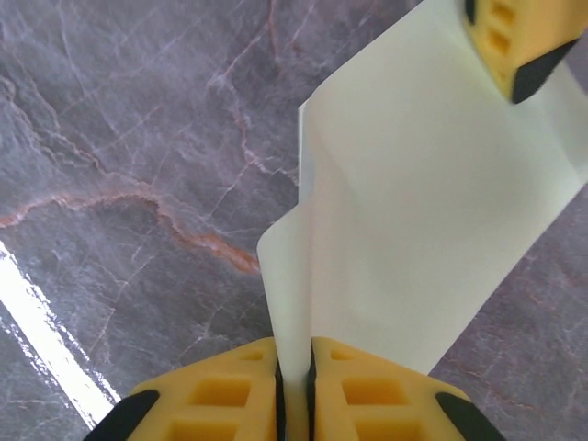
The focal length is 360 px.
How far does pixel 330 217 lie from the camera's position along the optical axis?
0.396ft

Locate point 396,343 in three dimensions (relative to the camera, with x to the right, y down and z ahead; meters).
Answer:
(0.035, 0.045, 0.128)

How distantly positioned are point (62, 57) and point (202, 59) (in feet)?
0.13

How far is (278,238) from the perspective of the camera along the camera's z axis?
0.12m

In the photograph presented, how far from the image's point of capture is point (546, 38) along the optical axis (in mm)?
115

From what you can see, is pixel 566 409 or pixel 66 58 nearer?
pixel 66 58

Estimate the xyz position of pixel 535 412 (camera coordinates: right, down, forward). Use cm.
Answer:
(9.7, 8.0, 14.6)

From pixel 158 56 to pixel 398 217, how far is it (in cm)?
9.4

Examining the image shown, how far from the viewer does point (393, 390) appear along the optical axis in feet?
0.23

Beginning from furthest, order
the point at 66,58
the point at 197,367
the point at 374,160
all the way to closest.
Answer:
the point at 374,160 → the point at 66,58 → the point at 197,367

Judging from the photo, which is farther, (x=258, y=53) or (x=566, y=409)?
(x=566, y=409)

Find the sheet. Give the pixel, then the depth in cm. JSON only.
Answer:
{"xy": [413, 221], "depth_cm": 12.9}

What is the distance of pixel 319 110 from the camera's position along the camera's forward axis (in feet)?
0.40

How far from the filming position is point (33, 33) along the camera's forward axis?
0.10 meters

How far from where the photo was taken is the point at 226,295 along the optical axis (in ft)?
0.37

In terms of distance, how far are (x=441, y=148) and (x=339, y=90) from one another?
44 millimetres

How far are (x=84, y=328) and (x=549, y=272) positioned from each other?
6.77 inches

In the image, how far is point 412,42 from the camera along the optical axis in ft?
0.42
